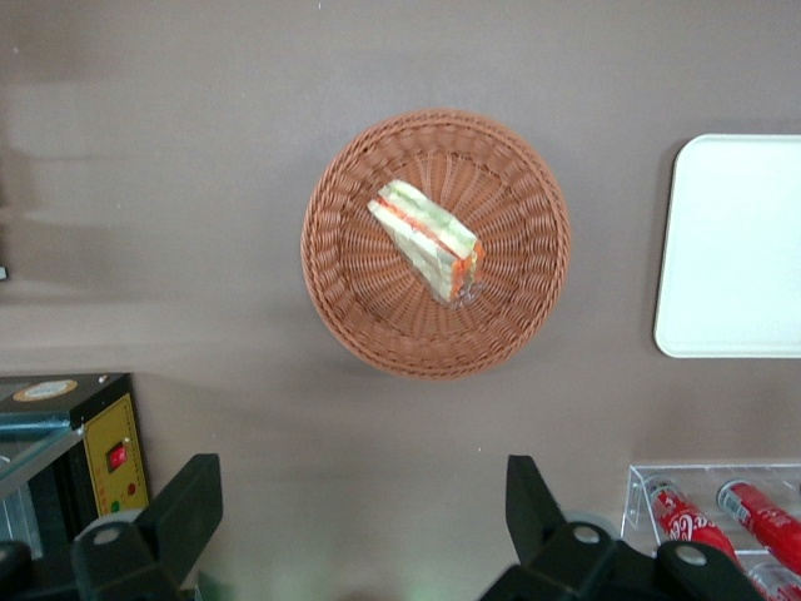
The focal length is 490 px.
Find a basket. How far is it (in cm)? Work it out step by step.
Pixel: (339, 287)
Edges: (301, 244), (570, 244)
Apparent size = 570 - 301 = 269 px
Physical size ≈ 29.1 cm
Distance = focal length * physical size / apparent size = 490 * 29.1 / 269 = 53.0 cm
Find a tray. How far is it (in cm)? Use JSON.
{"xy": [731, 246], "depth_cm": 57.7}
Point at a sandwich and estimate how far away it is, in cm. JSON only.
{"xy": [424, 238], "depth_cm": 47.4}
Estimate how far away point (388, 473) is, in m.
0.646
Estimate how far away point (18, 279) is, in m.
0.585
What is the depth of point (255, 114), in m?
0.546
